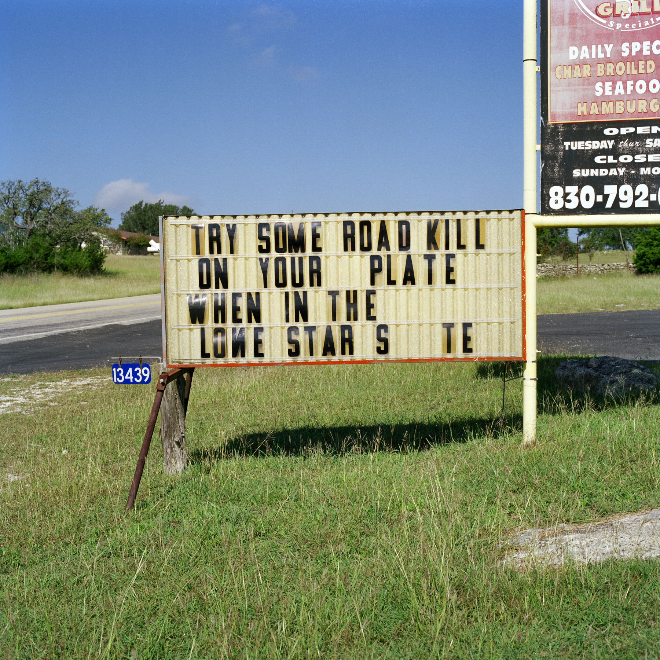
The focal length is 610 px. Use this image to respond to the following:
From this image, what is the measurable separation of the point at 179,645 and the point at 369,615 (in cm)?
104

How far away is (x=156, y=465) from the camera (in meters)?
6.51

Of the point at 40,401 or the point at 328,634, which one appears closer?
the point at 328,634

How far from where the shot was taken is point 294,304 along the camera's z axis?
614 centimetres

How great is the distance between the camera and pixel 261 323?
20.2ft

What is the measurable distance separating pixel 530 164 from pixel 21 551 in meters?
5.97

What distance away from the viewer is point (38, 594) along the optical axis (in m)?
3.77

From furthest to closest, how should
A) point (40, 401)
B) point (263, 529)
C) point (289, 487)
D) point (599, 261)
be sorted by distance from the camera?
point (599, 261) > point (40, 401) > point (289, 487) > point (263, 529)

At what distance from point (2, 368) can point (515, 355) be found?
38.9 feet

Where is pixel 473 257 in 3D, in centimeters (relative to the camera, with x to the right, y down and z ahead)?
(147, -75, 622)

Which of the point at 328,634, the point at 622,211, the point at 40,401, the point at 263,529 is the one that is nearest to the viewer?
the point at 328,634

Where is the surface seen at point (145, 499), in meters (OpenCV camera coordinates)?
(-1.66, 1.52, 5.46)

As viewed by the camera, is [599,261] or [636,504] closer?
[636,504]

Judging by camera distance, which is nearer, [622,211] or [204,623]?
[204,623]

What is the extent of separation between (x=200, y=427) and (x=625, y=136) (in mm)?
6191

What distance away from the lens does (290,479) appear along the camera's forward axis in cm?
564

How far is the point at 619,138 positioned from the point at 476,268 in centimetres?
218

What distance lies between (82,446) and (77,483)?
165 cm

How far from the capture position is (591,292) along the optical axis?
2980 cm

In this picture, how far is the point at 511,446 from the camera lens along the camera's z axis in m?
6.37

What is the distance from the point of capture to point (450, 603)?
3375 millimetres

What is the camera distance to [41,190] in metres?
47.7

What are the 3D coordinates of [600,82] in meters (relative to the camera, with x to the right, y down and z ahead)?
(2.92, -2.67, 6.55)
